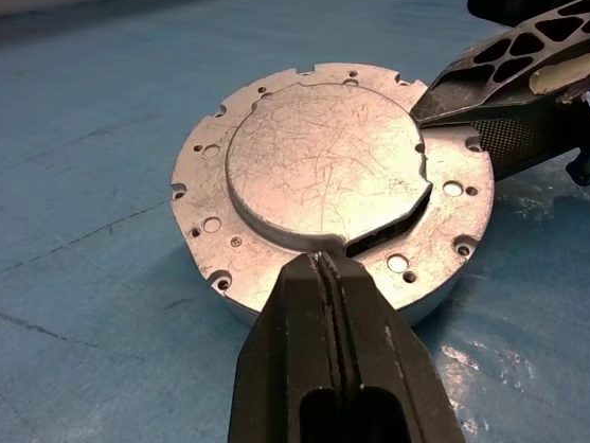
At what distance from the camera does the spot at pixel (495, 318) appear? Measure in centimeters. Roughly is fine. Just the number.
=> 13
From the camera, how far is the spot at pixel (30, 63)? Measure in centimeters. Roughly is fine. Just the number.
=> 32
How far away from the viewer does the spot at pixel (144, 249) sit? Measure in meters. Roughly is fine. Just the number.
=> 0.15
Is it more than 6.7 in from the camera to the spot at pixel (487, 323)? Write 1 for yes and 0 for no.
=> 0
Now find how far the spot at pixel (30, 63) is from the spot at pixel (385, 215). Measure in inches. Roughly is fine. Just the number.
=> 13
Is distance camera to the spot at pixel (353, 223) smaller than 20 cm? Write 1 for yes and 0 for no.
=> 1
